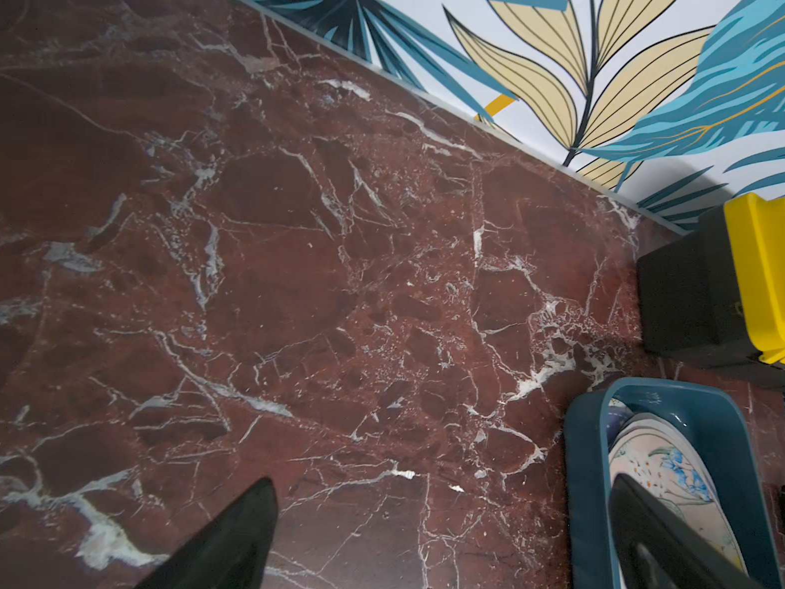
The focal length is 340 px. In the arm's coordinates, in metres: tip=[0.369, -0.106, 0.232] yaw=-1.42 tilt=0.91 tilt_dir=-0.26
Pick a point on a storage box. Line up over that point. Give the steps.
Storage box: at (587, 493)
Where the gripper would land: (321, 447)
Gap right in the picture ≈ 0.239 m
Gap up in the picture ≈ -0.041 m
Picture right, in the arm's axes = (cos(yaw), sin(yaw)) = (cos(-1.42), sin(-1.42)) = (0.150, -0.989)
Picture up, in the arm's axes = (-sin(yaw), cos(yaw)) = (0.989, 0.150)
Move = gap right · picture right + gap up · picture up = 0.239 · (0.150, -0.989) + (-0.041) · (0.989, 0.150) = (-0.005, -0.243) m
New position = tip + move = (0.369, -0.106) + (-0.005, -0.243) = (0.364, -0.349) m
Length of the move = √((-0.005)² + (-0.243)²) = 0.243 m
Lined up to begin with (within 0.02 m)? 0.243 ≥ 0.02, so no
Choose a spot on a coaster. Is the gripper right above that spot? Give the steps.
Coaster: at (654, 463)
Where the gripper would land: (321, 447)
Gap right in the picture ≈ 0.358 m
Gap up in the picture ≈ -0.023 m
Picture right, in the arm's axes = (cos(yaw), sin(yaw)) = (cos(-1.42), sin(-1.42)) = (0.150, -0.989)
Picture up, in the arm's axes = (-sin(yaw), cos(yaw)) = (0.989, 0.150)
Move = gap right · picture right + gap up · picture up = 0.358 · (0.150, -0.989) + (-0.023) · (0.989, 0.150) = (0.031, -0.358) m
New position = tip + move = (0.369, -0.106) + (0.031, -0.358) = (0.400, -0.464) m
Length of the move = √(0.031² + (-0.358)²) = 0.359 m
Lined up (within 0.02 m)? 0.359 ≥ 0.02, so no
